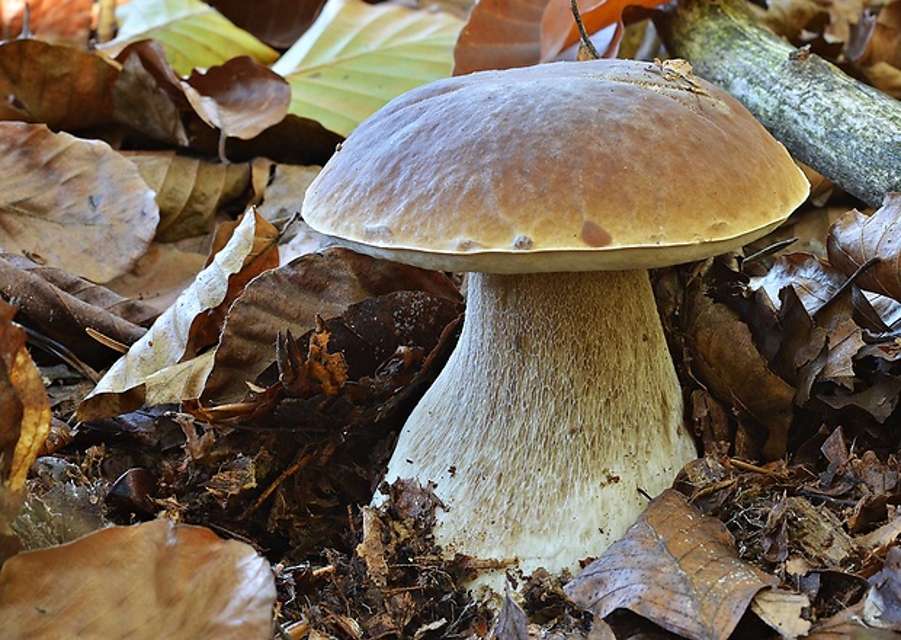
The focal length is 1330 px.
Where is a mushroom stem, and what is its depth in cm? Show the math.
Pixel: (550, 419)
Opposite edges: (477, 556), (628, 271)
Span in pixels = sqrt((628 - 477)^2 + (556 - 271)^2) = 323 px
Real span ≈ 7.8 cm
Depth = focal length * real span / span in pixels = 1330 * 7.8 / 323 = 32.1 cm
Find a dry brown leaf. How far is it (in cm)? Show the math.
Pixel: (302, 309)
Opposite edges: (204, 393), (442, 274)
Span in pixels = sqrt((442 - 204)^2 + (393 - 274)^2) = 266 px
Real span ≈ 7.3 cm
Depth = focal length * real span / span in pixels = 1330 * 7.3 / 266 = 36.5 cm
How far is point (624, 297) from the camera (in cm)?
32.5
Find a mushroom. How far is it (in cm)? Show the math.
Pixel: (551, 282)
Opposite edges: (520, 566), (582, 64)
Span in pixels = sqrt((582 - 520)^2 + (566 - 64)^2) = 506 px
Real span ≈ 11.4 cm
Depth = focal length * real span / span in pixels = 1330 * 11.4 / 506 = 30.0 cm
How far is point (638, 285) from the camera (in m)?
0.329
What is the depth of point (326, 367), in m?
0.341
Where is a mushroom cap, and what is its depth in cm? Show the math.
Pixel: (555, 173)
Opposite edges: (307, 191), (795, 165)
Span in pixels = sqrt((795 - 307)^2 + (191 - 165)^2) = 489 px
Real span ≈ 10.3 cm
Depth = focal length * real span / span in pixels = 1330 * 10.3 / 489 = 28.0 cm
